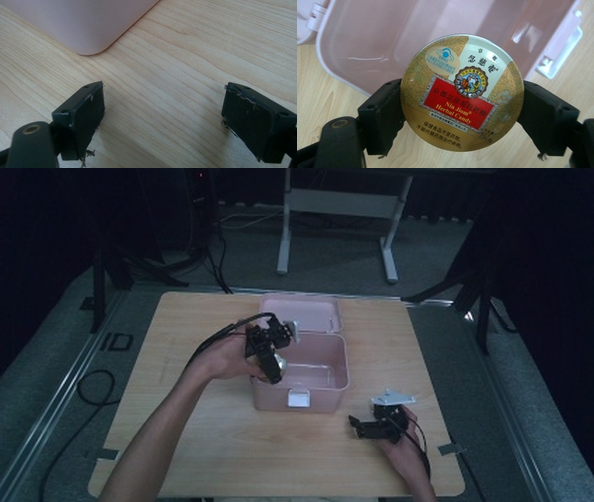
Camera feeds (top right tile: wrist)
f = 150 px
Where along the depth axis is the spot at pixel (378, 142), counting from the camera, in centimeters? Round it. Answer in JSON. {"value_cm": 7}
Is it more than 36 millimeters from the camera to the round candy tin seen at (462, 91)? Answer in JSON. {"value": true}
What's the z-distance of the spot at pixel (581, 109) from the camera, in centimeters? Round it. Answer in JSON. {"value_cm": 23}
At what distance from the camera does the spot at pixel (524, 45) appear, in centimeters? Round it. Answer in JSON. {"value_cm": 13}
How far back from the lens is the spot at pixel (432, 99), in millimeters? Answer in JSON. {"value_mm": 85}
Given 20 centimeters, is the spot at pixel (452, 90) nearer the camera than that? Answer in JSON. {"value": true}
